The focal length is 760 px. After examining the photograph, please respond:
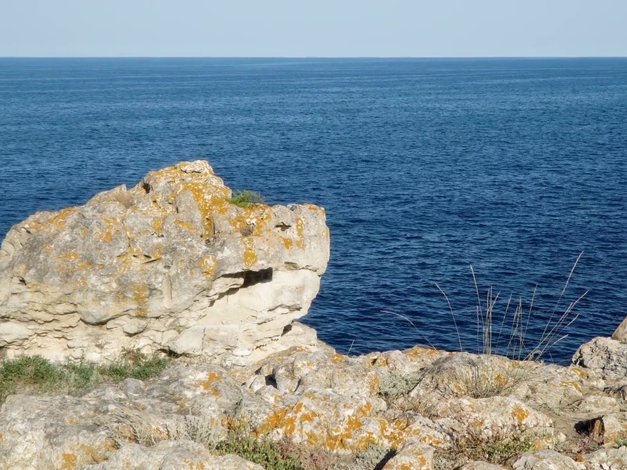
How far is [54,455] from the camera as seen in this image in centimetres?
1026

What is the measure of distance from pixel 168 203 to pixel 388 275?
91.2ft

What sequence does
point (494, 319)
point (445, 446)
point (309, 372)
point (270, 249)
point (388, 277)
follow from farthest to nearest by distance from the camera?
point (388, 277) > point (494, 319) > point (270, 249) > point (309, 372) > point (445, 446)

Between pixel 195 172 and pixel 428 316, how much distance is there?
72.8 ft

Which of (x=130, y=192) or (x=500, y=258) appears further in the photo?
(x=500, y=258)

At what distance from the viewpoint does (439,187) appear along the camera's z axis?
7393 centimetres

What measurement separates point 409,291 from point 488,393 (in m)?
32.9

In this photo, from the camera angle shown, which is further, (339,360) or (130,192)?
(130,192)

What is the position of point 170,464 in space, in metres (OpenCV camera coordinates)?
(-1.76, 2.82, 9.33)

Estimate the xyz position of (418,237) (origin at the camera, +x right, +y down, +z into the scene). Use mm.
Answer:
(7932, 222, 57328)

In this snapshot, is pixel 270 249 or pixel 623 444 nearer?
pixel 623 444

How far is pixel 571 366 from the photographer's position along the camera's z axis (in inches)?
760

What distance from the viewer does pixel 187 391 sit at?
12.9 m

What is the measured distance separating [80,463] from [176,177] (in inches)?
608

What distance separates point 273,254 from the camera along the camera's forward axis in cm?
2457

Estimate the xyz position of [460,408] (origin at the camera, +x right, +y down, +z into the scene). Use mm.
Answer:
(2500, 2944, 12946)

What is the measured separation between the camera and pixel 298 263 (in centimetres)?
2534

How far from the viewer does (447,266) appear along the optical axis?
5096cm

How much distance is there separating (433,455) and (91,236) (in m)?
14.4

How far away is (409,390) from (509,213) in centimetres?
5133

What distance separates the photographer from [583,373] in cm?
1808

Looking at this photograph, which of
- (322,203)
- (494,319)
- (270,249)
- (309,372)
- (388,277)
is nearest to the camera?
(309,372)

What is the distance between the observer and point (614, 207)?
213ft
